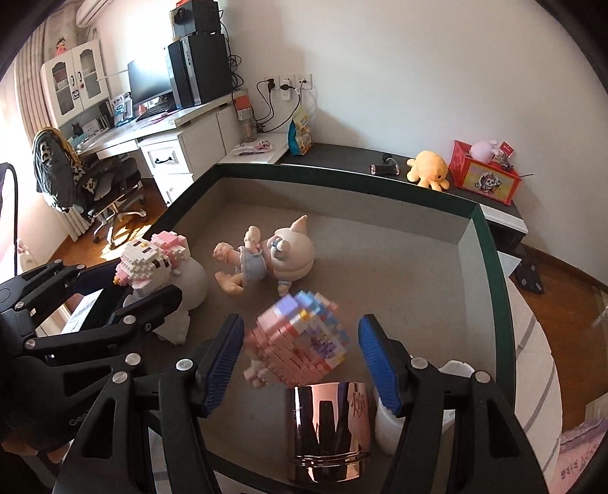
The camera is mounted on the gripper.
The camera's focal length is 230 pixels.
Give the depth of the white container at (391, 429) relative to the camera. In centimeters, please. 8.0 centimeters
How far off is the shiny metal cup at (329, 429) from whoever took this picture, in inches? 3.4 inches
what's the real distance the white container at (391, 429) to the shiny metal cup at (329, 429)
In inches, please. 1.1 inches
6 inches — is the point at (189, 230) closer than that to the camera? no
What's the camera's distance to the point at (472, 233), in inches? 6.8 inches
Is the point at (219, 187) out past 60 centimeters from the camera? no
